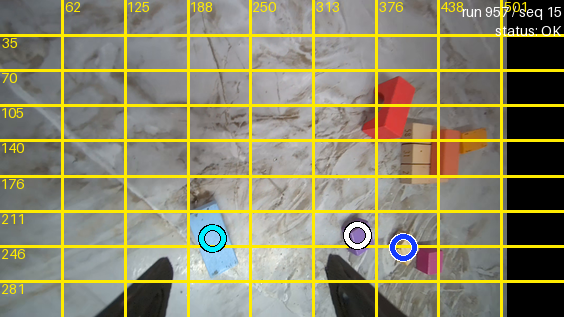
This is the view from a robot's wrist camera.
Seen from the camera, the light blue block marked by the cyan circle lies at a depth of 16.6 cm.
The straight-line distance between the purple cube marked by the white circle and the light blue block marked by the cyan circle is 17.0 cm.
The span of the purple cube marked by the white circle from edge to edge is 3.4 cm.
